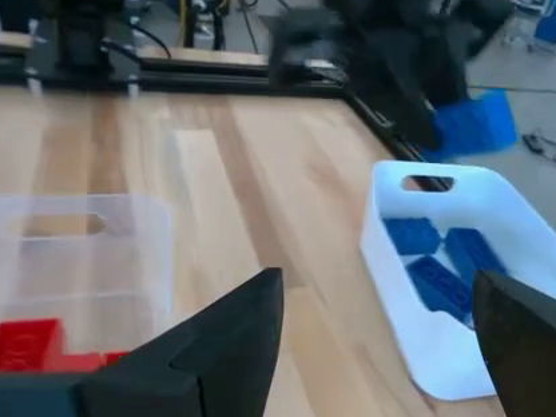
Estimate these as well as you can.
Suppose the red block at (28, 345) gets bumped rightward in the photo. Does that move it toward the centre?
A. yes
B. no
A.
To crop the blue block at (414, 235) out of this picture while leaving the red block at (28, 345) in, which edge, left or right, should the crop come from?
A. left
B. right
B.
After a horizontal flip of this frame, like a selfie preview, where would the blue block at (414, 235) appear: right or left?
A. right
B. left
B.
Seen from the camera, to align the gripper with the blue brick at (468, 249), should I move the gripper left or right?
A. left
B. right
B.
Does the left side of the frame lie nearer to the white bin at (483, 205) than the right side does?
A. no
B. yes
A.
